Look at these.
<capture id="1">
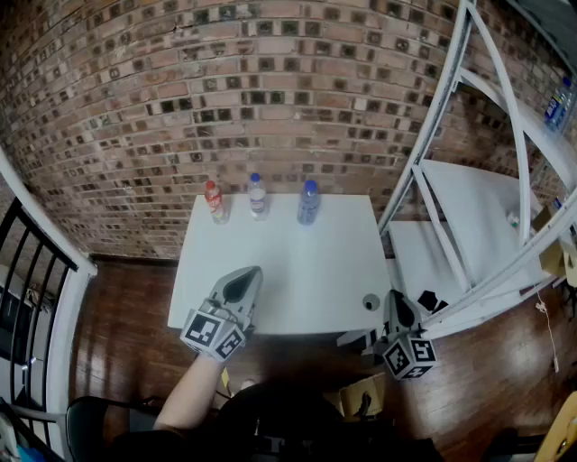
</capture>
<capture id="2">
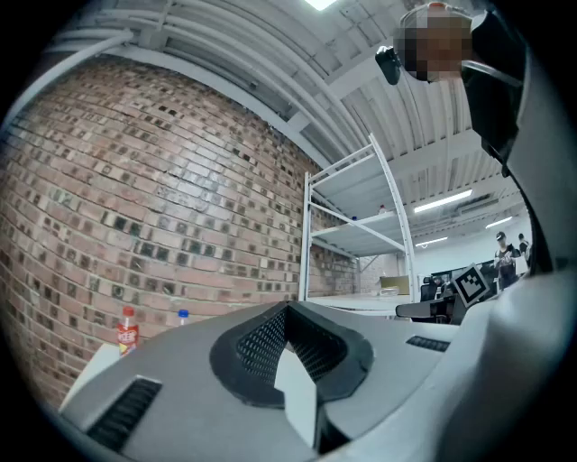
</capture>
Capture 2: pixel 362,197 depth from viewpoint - 116.2 centimetres
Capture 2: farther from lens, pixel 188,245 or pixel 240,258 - pixel 240,258
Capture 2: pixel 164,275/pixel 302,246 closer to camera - pixel 164,275
